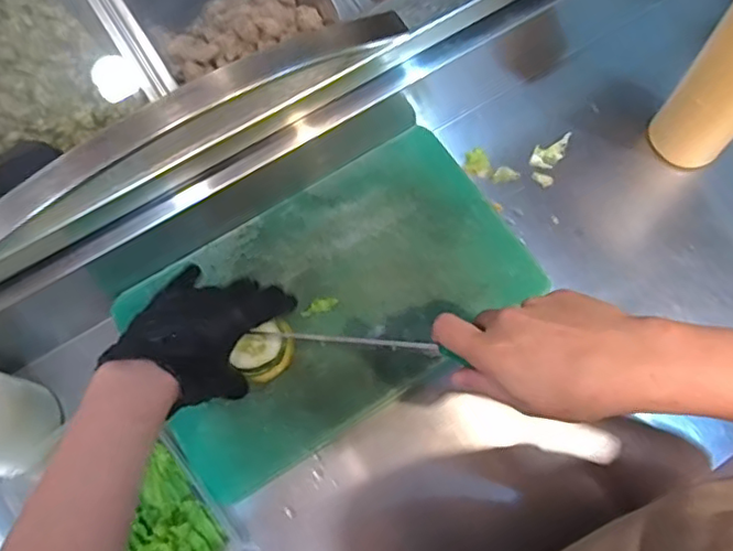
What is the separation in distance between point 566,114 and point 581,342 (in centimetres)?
50.4

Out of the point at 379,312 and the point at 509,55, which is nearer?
the point at 379,312

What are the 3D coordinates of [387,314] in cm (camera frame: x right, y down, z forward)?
(1.8, 3.3, 52.4)

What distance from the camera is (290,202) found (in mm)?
560

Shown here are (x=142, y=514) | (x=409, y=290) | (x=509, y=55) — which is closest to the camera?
(x=142, y=514)

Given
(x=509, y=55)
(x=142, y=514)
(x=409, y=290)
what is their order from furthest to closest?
(x=509, y=55)
(x=409, y=290)
(x=142, y=514)

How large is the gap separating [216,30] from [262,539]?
43.8 cm

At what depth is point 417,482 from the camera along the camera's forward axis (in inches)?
20.05

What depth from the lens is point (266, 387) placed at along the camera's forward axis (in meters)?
0.501

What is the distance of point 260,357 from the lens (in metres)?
0.472

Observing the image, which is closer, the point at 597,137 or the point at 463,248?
the point at 463,248

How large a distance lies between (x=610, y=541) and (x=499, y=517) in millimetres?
244

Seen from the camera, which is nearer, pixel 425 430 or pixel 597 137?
pixel 425 430

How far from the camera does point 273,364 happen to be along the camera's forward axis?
0.477 meters

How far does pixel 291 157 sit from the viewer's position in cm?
58.8

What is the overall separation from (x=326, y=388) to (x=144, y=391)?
0.173 metres

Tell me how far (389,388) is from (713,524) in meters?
0.274

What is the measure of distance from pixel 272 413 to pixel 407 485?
125 millimetres

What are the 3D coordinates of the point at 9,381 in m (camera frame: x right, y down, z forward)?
(-0.266, 0.079, 0.466)

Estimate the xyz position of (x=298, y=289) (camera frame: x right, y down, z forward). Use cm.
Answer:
(-5.7, 1.2, 52.5)

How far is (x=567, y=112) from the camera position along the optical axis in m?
0.759

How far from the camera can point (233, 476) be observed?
1.576ft

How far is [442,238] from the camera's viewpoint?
54.7cm
